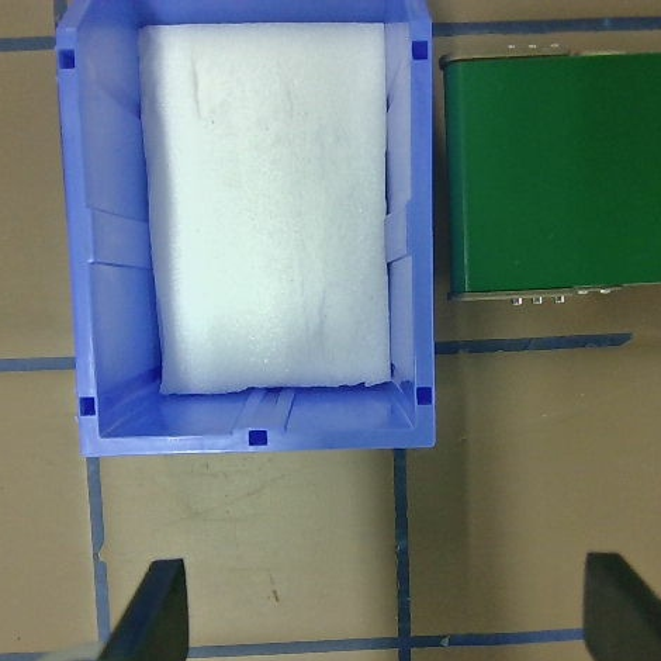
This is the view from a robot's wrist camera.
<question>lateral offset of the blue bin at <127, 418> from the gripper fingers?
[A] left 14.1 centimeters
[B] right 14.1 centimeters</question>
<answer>[A]</answer>
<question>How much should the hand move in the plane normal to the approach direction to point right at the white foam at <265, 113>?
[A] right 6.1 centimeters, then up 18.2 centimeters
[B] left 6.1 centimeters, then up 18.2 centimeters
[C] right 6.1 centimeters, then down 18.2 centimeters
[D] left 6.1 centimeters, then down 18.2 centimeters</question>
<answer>[B]</answer>
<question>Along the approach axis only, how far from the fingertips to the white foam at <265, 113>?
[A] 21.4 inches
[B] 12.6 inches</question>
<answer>[B]</answer>
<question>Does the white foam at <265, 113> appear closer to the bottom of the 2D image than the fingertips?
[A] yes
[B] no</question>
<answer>[B]</answer>
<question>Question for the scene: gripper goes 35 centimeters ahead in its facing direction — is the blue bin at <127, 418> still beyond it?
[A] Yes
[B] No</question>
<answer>[B]</answer>
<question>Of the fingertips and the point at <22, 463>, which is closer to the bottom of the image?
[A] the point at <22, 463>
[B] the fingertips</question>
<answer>[B]</answer>
